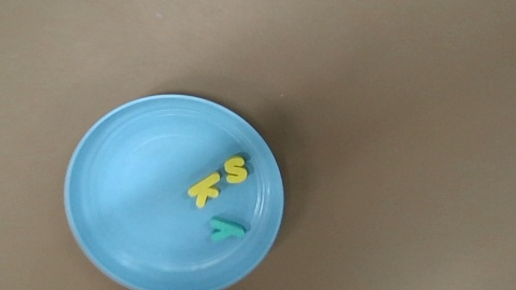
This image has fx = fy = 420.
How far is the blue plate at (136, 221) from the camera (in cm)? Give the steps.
True span ~ 19.7 cm
Edges: (65, 196), (282, 196)
Span in pixels = 282 - 65 = 217 px
Depth = focal length * true span / span in pixels = 420 * 19.7 / 217 = 38.1 cm
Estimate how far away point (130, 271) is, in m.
0.408
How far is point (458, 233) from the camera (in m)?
0.414
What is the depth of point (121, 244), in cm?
40.6
